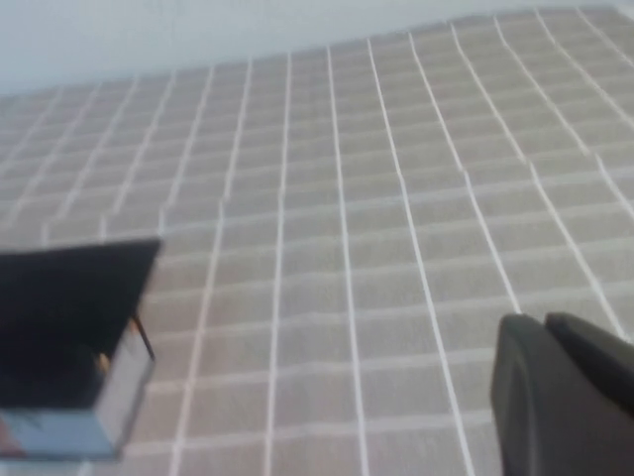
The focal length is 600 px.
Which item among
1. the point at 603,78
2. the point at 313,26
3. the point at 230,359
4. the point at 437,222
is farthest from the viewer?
the point at 313,26

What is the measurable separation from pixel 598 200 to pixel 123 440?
0.355 m

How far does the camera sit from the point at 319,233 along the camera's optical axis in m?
0.455

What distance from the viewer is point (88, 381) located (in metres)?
0.315

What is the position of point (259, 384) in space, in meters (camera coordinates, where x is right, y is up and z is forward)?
(-0.032, -0.077, 0.348)

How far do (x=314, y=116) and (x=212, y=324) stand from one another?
0.304 meters

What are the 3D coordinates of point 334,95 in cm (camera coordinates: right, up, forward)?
(2.1, 16.9, 65.7)

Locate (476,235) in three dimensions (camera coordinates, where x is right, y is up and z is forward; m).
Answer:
(0.114, 0.011, 0.425)

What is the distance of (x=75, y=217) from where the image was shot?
1.731 feet

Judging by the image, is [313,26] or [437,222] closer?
[437,222]

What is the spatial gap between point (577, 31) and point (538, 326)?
2.273 feet

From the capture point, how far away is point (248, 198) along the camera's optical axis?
511mm

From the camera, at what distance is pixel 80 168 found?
1.995 feet

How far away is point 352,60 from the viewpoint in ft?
2.385

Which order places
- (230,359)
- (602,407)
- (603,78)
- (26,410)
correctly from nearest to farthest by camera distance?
1. (602,407)
2. (26,410)
3. (230,359)
4. (603,78)

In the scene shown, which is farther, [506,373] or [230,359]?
[230,359]

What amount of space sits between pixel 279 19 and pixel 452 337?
1.776ft

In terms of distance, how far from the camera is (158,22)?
0.760 m

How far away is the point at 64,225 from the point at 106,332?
0.215 metres

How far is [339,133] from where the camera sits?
58.3 centimetres

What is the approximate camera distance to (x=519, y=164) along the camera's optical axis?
0.489m

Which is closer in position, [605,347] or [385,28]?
[605,347]

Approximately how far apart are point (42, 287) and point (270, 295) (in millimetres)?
143
